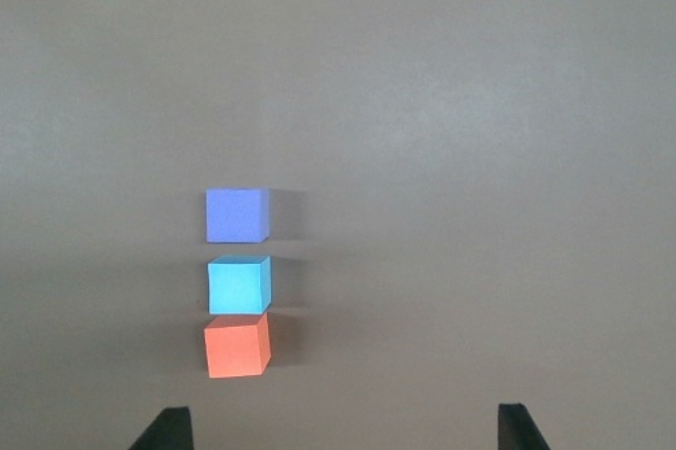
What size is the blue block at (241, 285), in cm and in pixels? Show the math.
Actual size ≈ 7.0 cm
Opposite edges: (209, 285), (270, 285)
Size in pixels = 270 − 209 = 61 px
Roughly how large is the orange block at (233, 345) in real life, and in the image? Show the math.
Actual size ≈ 7.2 cm
Opposite edges: (205, 347), (268, 343)
Size in pixels = √((268 − 205)² + (347 − 343)²) = 63 px
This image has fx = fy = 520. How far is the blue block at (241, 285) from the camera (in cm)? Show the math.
Depth = focal length × actual size ÷ size in pixels = 520 × 7.0 ÷ 61 = 59.7 cm
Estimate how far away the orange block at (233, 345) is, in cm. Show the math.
Depth = focal length × actual size ÷ size in pixels = 520 × 7.2 ÷ 63 = 59.4 cm
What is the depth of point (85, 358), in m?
0.665
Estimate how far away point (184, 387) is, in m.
0.673
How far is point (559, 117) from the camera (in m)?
0.639
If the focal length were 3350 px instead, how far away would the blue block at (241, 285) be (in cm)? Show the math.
Depth = focal length × actual size ÷ size in pixels = 3350 × 7.0 ÷ 61 = 384.4 cm
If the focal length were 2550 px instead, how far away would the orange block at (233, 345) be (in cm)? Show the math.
Depth = focal length × actual size ÷ size in pixels = 2550 × 7.2 ÷ 63 = 291.4 cm
